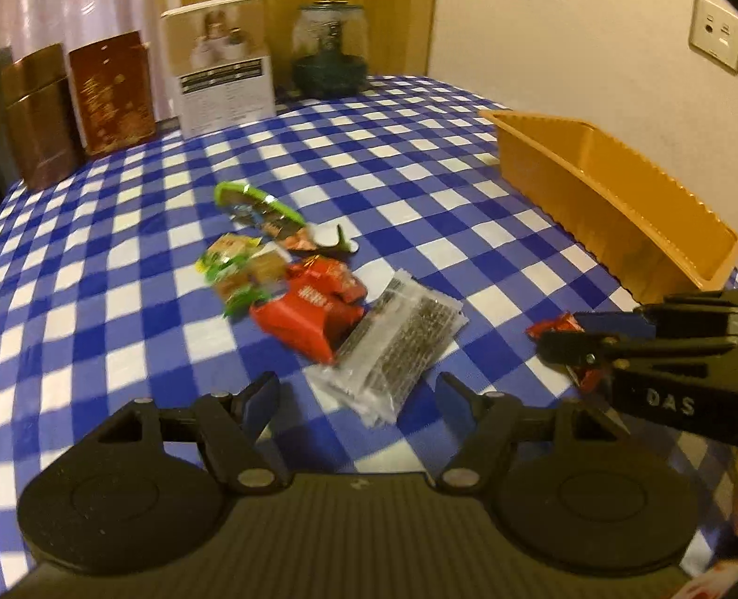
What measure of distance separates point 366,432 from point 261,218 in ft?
0.539

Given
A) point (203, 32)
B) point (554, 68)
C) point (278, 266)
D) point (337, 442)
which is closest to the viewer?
point (337, 442)

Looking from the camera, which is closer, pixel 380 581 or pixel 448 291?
pixel 380 581

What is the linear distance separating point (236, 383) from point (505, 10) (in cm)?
69.5

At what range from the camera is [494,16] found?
17.90 inches

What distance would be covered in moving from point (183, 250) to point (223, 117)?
0.878ft

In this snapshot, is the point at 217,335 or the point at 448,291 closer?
the point at 217,335

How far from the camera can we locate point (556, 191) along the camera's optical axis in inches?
10.27

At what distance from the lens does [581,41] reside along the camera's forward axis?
355 mm

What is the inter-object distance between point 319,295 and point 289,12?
0.553m

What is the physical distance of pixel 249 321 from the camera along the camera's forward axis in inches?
7.67

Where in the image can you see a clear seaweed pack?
[395, 343]

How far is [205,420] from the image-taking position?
0.081 metres

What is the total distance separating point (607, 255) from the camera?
23.5cm

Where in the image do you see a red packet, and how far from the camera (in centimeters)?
(307,310), 16.4 centimeters

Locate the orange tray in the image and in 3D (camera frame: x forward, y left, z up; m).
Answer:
(602, 193), at (0.202, -0.168, 0.074)

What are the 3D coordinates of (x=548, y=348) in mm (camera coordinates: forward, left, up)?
(173, -98, -27)

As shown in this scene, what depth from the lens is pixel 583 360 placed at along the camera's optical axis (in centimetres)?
14.8

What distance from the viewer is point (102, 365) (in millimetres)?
160

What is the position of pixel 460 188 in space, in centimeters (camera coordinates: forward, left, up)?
(31.2, -8.7, 10.4)
